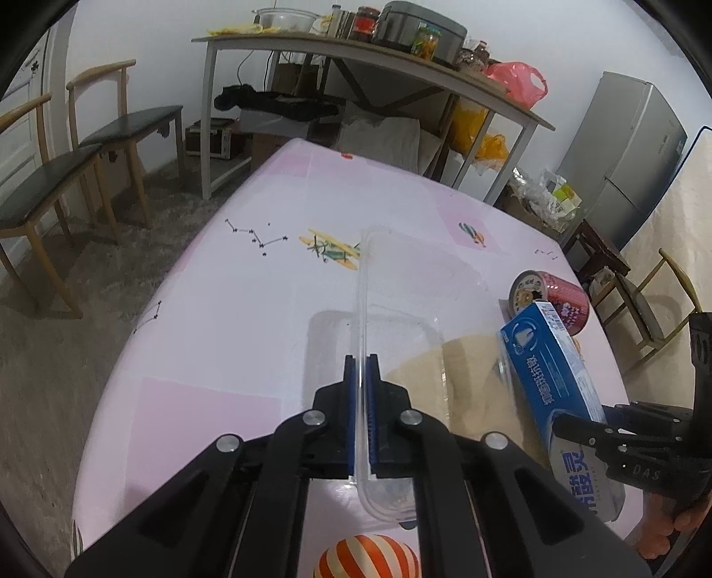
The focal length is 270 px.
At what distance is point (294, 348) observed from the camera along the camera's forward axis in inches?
7.60

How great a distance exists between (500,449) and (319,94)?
6.786ft

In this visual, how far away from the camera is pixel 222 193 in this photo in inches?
45.62

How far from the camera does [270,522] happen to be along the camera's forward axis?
41 millimetres

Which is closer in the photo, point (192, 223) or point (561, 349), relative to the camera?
point (561, 349)

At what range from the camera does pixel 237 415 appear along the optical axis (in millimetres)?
150

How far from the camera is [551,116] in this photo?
134.7 centimetres

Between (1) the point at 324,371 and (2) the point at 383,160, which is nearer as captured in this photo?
(1) the point at 324,371

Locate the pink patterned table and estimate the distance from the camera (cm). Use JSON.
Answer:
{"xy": [223, 311], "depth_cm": 19.6}

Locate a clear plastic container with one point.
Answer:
(401, 320)

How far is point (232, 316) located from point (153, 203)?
1.29 m

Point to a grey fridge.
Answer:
(632, 160)

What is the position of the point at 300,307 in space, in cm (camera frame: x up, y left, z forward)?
(-0.7, 4.5, 21.8)

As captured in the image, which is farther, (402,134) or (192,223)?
(402,134)

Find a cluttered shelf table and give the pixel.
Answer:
(356, 49)

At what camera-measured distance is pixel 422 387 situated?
195mm

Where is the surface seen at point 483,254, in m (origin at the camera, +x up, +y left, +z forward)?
(0.065, -0.185, 0.362)

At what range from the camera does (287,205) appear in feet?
1.02

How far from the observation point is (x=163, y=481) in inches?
4.13

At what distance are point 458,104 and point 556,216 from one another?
0.99 m

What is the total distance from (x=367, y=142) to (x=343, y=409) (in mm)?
1307
